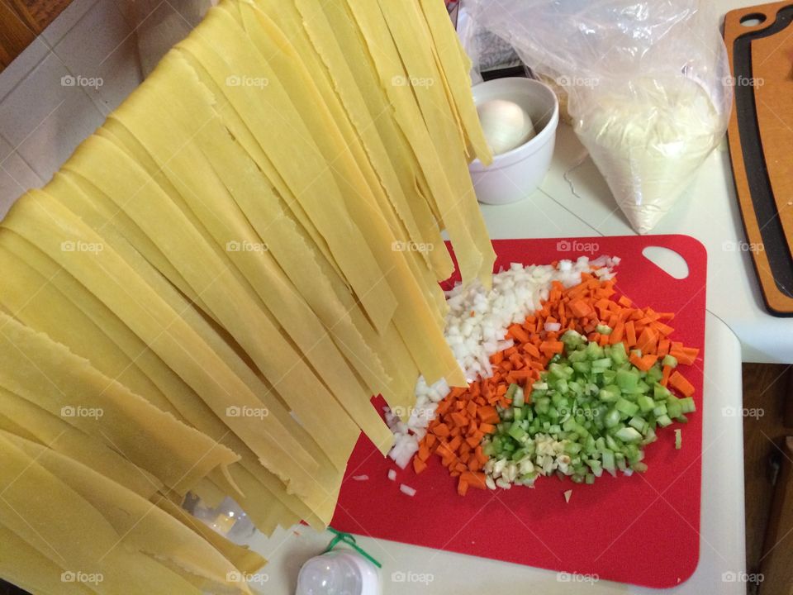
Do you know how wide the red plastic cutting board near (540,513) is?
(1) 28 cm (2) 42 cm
(1) 28 cm
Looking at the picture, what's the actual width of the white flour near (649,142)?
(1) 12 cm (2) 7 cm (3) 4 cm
(1) 12 cm
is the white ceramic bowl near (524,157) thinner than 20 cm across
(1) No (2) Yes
(2) Yes
